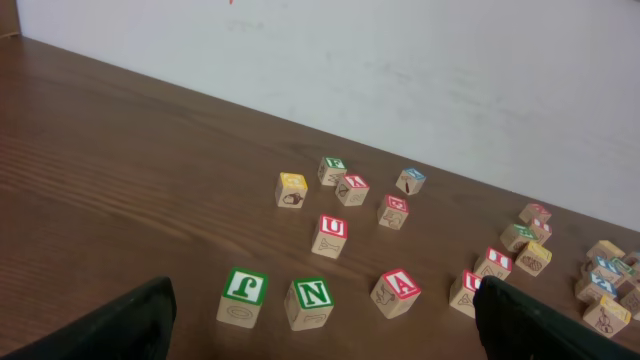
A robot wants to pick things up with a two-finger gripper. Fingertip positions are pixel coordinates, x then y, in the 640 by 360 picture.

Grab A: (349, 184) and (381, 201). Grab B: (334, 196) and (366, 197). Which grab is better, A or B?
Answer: B

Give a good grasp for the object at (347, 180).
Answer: [[329, 186], [369, 204]]

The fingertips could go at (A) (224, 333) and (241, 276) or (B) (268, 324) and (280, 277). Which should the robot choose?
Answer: A

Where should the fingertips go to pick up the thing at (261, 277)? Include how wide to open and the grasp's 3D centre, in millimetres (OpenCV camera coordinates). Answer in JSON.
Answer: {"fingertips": [[209, 296], [272, 311]], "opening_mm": 52, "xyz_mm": [-65, 100, 263]}

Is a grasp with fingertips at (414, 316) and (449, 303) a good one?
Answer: No

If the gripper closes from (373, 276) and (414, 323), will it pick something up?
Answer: Yes

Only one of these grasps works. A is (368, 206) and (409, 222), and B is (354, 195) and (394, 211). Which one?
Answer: A

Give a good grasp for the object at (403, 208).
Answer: [[370, 211], [407, 222]]

